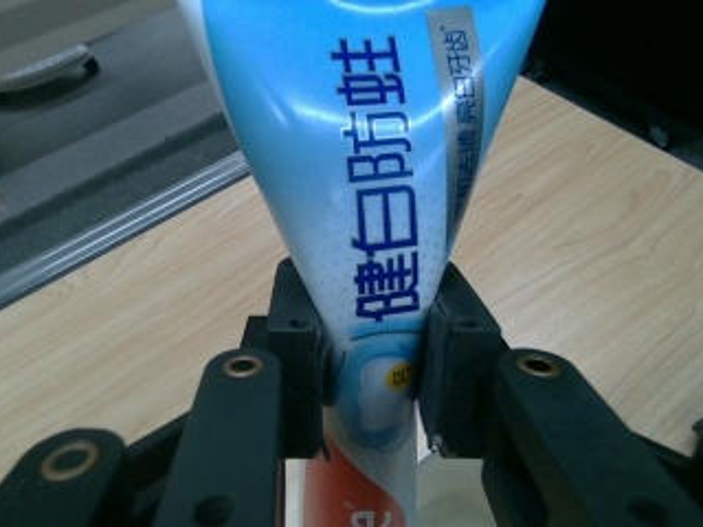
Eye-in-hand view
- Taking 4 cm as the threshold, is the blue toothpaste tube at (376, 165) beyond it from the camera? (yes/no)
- yes
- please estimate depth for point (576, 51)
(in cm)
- 140.3 cm
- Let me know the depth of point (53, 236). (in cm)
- 128.7 cm
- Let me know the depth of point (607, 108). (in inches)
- 55.8 in
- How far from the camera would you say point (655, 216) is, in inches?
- 16.1 in
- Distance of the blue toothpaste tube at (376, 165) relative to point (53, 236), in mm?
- 1481 mm
